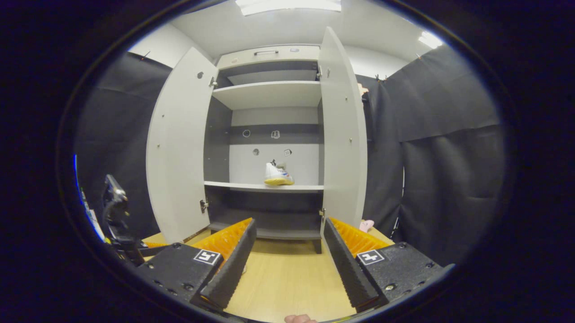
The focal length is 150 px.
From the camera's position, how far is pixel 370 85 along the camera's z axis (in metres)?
1.001

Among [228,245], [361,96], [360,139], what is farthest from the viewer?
[361,96]

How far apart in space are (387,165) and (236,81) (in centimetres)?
124.2

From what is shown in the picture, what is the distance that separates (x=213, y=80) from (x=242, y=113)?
29.3 cm

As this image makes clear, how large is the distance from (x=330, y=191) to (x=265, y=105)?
0.605 m

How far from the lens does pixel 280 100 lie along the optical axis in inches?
25.41

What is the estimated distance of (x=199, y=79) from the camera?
384 mm

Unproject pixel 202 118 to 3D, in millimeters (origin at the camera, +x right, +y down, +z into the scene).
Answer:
(-344, -211, 473)

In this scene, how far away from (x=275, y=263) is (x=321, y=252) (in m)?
0.188

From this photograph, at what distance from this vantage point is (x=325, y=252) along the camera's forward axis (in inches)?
18.83

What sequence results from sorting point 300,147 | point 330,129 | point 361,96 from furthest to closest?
1. point 361,96
2. point 300,147
3. point 330,129

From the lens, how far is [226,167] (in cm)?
70.9

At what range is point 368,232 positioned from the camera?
664 millimetres

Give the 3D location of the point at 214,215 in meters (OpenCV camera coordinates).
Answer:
(-0.331, 0.256, 0.548)

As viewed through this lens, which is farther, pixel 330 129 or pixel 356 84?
pixel 330 129

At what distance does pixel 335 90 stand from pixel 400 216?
1.264 metres

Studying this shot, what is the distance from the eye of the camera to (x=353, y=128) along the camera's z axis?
0.219 meters

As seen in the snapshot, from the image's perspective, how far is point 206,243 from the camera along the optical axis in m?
0.084

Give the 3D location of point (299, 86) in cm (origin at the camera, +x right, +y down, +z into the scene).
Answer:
(4.5, -36.7, 50.8)

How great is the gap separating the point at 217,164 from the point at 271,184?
12.89 inches

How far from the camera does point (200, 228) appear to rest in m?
0.416

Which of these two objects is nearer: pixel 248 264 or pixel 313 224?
pixel 248 264

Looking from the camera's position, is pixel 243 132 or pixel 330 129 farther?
pixel 243 132
